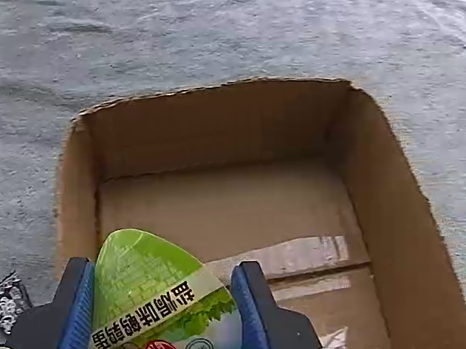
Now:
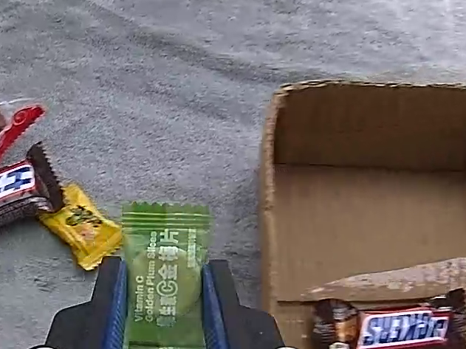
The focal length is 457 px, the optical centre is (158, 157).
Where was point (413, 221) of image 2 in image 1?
[242, 212]
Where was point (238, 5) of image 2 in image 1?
[86, 43]
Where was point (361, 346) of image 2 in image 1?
hidden
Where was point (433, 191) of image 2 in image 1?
[265, 181]
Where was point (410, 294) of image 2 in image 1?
hidden
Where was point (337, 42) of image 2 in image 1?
[175, 60]
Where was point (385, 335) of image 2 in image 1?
hidden
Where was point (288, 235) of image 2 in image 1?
hidden
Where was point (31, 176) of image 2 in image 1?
out of view
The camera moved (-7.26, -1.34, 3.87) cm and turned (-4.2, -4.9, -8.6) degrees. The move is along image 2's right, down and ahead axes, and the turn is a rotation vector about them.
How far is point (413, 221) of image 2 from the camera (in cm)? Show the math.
Match in image 1: (242, 212)
Lens distortion: too large to triangulate
Depth ≈ 22.1 cm
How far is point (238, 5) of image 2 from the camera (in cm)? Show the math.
Match in image 1: (86, 43)
Lens distortion: too large to triangulate
Depth ≈ 32.4 cm
